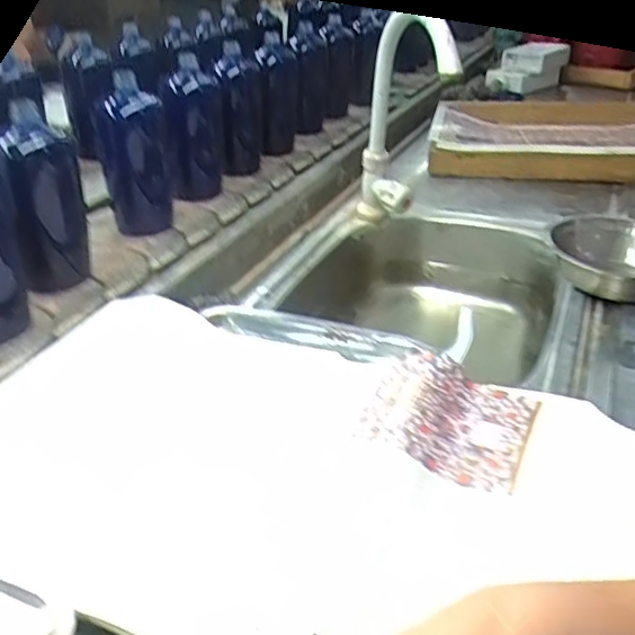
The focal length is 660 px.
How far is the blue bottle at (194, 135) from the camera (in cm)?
95.7
